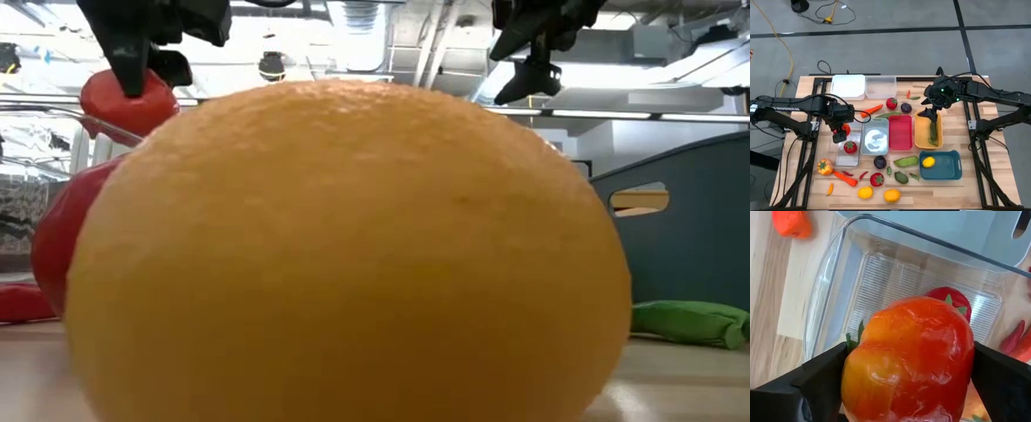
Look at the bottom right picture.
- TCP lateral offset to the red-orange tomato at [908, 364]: 0.3 centimetres left
